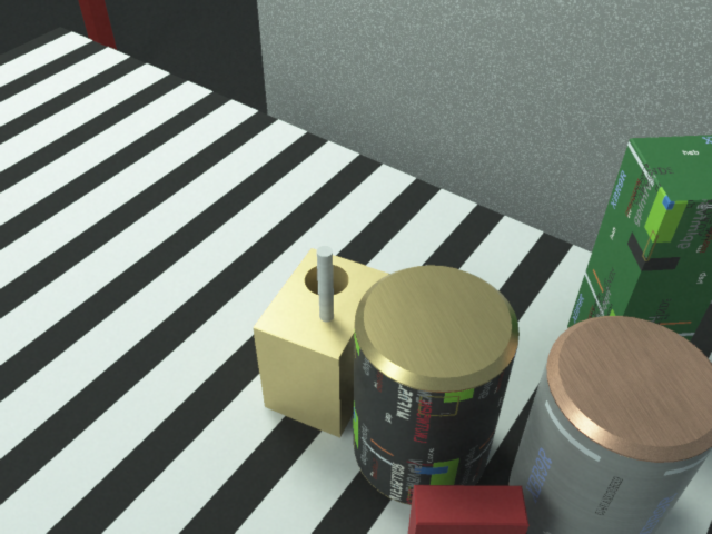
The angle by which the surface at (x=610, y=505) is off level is 90°.
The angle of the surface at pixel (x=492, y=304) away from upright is 90°.
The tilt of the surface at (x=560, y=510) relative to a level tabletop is 90°.
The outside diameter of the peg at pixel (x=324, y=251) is 0.008 m.
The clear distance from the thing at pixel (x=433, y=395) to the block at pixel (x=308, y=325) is 0.006 m.
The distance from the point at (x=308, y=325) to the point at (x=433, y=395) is 0.091 m.
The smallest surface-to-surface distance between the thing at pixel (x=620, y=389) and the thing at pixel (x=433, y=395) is 0.013 m.
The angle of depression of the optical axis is 45°.
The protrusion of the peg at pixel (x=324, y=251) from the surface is 0.047 m.
